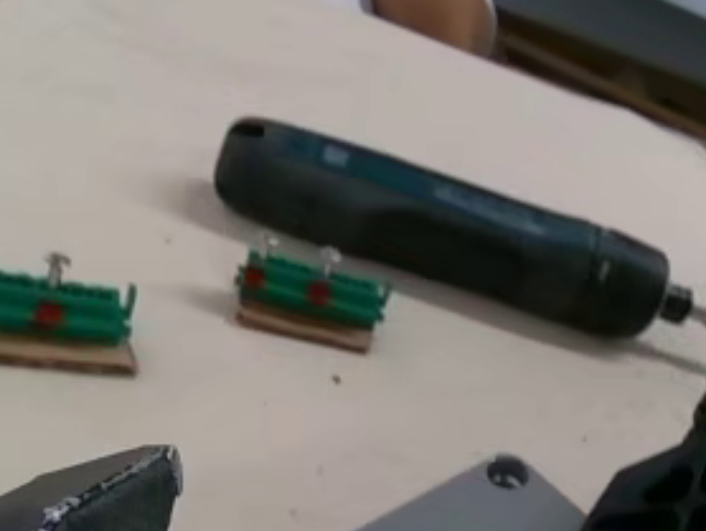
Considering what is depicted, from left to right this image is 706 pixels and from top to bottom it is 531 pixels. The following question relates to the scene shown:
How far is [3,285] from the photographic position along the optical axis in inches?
10.24

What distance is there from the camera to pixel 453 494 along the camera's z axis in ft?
0.552

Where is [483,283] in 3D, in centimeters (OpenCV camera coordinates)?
(4.8, 0.7, 37.1)

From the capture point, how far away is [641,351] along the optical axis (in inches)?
15.25

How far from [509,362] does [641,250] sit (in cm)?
7.4

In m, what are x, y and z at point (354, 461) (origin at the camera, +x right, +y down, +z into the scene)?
(0.000, 0.054, 0.273)

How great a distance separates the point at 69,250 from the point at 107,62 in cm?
15.3

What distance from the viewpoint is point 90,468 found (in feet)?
0.286

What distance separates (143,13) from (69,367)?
0.283m

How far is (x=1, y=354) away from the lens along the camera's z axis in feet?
0.843

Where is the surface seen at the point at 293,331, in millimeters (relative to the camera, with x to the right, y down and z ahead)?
(-18, 21, 312)

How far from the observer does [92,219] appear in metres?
0.333

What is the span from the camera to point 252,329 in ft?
1.018

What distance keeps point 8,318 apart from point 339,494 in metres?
0.095

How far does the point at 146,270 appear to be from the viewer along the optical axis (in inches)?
12.54

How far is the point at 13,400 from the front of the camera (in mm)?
251

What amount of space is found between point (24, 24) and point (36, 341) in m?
0.225
